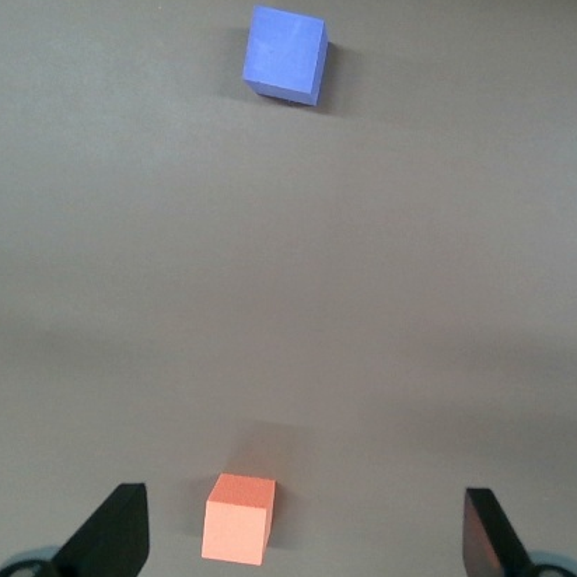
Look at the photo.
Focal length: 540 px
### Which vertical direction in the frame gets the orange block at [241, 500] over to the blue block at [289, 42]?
up

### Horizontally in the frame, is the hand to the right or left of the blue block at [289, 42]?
right

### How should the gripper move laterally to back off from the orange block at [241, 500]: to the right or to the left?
right

